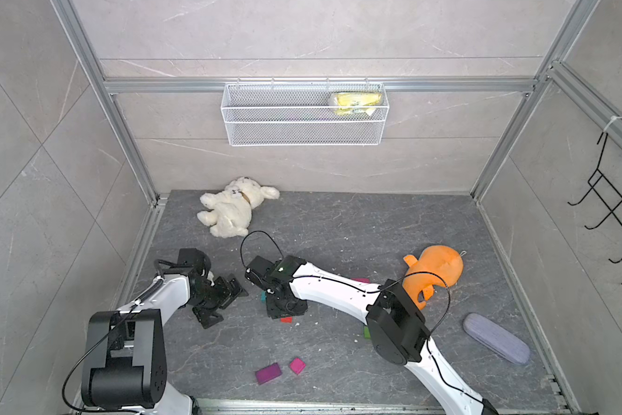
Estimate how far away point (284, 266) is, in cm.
72.1
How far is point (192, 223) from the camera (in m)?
1.15
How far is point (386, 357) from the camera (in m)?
0.61
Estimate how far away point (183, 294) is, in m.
0.66
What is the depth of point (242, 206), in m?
1.09
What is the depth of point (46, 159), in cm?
76.1
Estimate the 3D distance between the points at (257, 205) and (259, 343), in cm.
46.3
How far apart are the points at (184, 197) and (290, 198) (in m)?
0.39
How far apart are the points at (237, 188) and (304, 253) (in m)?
0.31
